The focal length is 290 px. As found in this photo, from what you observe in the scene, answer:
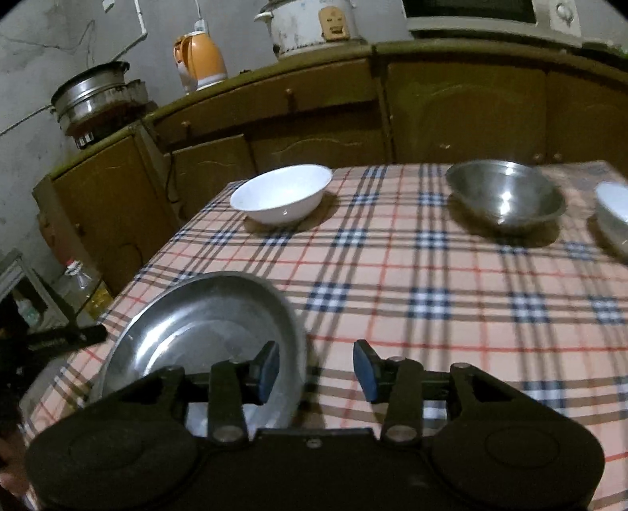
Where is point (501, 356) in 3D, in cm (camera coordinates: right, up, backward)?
(15.0, -7.7, -19.1)

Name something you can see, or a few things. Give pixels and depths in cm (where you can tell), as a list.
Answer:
- rice cooker (308,24): 64.1 cm
- white bowl (281,195)
- steel pot (93,91): 71.8 cm
- plaid-covered table (432,296): 26.3 cm
- steel bowl (508,195): 35.3 cm
- orange kettle (201,60): 76.8 cm

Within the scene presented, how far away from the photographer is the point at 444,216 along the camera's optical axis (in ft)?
1.195

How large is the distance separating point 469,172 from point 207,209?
0.460 metres

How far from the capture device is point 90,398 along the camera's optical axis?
0.222m

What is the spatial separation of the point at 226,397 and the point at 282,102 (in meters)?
0.716

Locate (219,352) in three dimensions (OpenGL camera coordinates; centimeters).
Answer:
(-8.6, -8.7, -24.9)

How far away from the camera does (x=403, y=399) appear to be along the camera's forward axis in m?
0.068

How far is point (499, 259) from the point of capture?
0.279m

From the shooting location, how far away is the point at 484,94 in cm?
49.2

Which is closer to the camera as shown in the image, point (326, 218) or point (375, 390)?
point (375, 390)

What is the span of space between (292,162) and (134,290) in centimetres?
54.5

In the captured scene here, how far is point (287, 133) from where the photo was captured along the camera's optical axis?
2.393ft

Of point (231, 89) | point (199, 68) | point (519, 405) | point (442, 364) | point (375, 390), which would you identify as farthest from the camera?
point (199, 68)

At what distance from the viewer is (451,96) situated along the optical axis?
20.75 inches

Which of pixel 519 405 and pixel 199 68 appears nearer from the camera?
pixel 519 405

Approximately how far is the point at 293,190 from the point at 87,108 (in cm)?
93.5

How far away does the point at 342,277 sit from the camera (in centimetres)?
31.5
